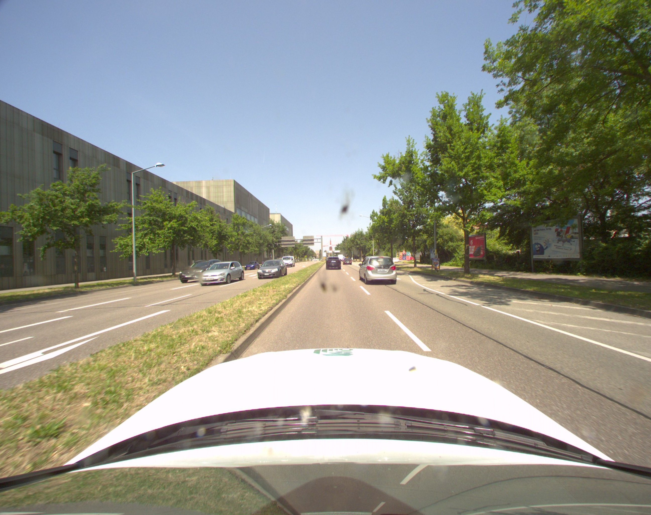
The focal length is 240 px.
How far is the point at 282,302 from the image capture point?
7.45 metres

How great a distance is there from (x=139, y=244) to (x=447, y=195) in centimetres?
2665

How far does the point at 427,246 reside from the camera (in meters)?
42.8

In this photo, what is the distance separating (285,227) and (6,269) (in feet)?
191

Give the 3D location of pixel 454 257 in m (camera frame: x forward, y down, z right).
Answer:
(33.35, 0.23, 17.05)

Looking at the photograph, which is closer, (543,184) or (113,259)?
(543,184)

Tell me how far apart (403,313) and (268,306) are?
3.61 meters

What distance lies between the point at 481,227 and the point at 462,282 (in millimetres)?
13098

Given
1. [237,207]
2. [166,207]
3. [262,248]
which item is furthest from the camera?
[237,207]

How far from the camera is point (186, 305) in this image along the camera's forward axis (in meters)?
8.11

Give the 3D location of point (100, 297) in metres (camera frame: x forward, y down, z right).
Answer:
(12.49, 2.07, -11.75)

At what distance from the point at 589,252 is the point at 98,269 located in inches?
1600

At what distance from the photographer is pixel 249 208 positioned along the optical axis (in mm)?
72777

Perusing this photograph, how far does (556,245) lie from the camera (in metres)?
16.9

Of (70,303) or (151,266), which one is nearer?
(70,303)

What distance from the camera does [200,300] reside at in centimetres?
906

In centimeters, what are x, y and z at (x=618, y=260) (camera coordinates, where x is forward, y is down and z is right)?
(1238, 24, 1465)

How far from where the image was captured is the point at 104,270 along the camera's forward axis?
25.5 meters

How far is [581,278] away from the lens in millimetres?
12223

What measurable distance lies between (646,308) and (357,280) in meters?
11.6

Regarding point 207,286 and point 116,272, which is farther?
point 116,272

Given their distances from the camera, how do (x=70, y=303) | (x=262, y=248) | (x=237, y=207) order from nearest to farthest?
(x=70, y=303) < (x=262, y=248) < (x=237, y=207)

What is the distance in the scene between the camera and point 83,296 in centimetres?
1341
